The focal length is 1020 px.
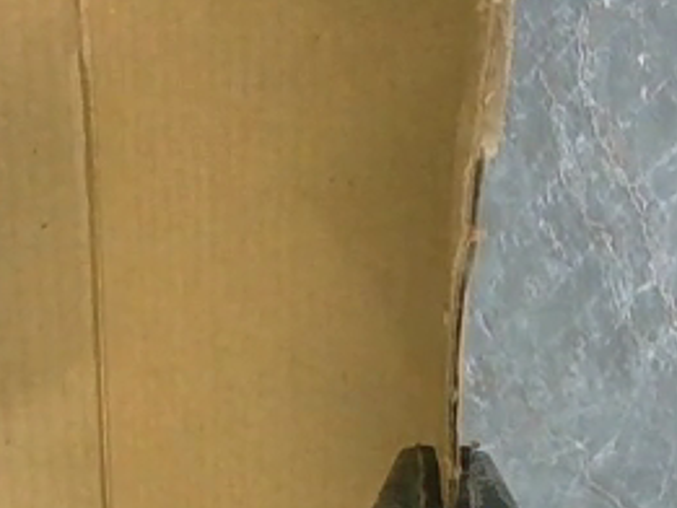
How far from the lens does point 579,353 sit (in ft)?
1.08

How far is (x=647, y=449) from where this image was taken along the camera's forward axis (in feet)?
1.21

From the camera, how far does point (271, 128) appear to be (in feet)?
0.62

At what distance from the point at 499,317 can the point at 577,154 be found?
55mm

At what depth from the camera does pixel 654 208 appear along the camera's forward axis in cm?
33.5

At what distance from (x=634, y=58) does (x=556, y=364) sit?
3.89 inches

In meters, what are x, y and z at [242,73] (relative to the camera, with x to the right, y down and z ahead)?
(-0.017, -0.032, 0.189)

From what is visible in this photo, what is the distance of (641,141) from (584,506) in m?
0.13

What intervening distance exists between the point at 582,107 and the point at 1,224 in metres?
0.17

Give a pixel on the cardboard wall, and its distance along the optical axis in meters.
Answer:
[105, 224], 0.212 meters

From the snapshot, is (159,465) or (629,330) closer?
(159,465)

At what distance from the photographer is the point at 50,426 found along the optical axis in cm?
21.6

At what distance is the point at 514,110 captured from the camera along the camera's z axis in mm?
285

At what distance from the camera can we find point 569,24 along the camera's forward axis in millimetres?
290

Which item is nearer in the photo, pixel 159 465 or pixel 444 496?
pixel 444 496

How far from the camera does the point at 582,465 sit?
0.34 meters

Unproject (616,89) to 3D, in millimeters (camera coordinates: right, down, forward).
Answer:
(85, -50, 308)
